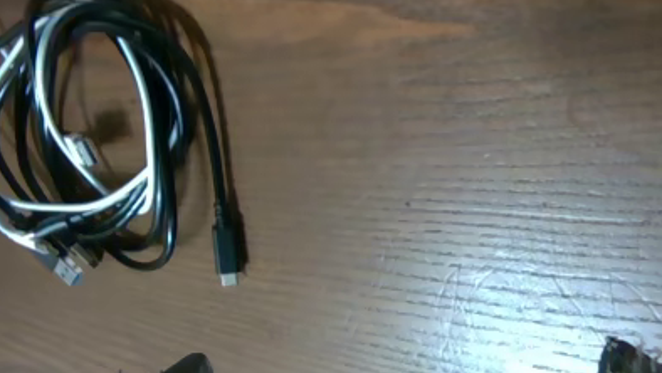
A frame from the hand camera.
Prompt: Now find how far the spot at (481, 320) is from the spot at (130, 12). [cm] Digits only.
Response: 18.6

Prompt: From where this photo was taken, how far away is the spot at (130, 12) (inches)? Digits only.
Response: 9.3

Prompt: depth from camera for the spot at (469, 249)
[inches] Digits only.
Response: 7.0

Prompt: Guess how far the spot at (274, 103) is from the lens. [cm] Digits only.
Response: 21.3

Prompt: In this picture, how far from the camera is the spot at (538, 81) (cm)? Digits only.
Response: 15.7

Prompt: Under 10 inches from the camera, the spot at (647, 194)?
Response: yes

